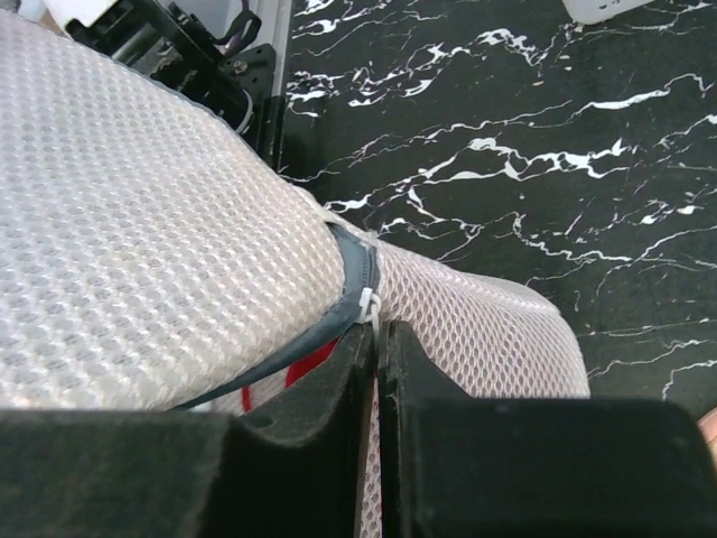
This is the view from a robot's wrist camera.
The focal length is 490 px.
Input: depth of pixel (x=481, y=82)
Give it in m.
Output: I'd estimate 0.381 m.
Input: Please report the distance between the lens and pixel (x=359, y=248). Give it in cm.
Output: It's 14.7 cm away.
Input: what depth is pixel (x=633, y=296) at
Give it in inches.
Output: Pixel (x=633, y=296) sits about 10.6 in away.
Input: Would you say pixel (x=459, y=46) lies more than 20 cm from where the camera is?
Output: yep
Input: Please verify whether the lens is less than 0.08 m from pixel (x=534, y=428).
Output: yep
